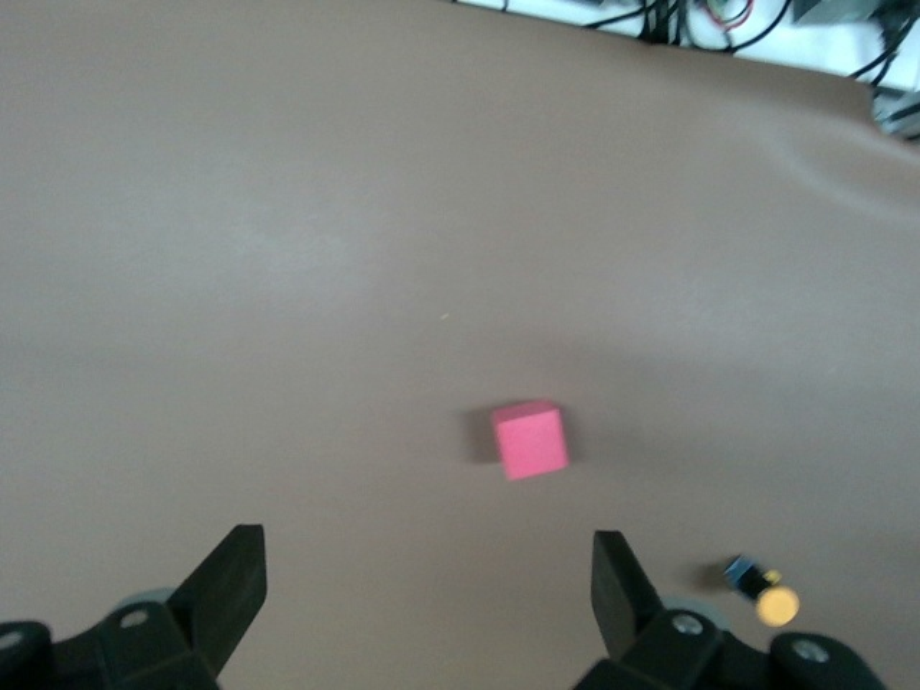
Figure out the distance from the fingertips to the pink foam cube at (528, 430).
1: 85.3 cm
2: 39.1 cm
Answer: 2
